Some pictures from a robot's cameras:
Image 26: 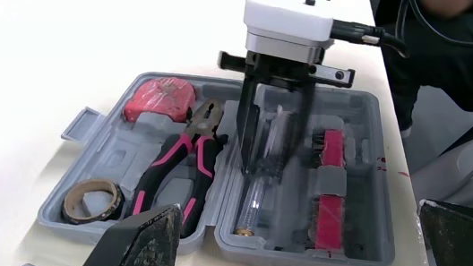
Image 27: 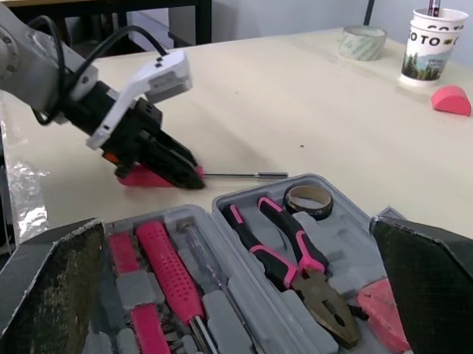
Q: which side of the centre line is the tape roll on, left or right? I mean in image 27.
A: Right.
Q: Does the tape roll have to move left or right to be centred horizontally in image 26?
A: Right.
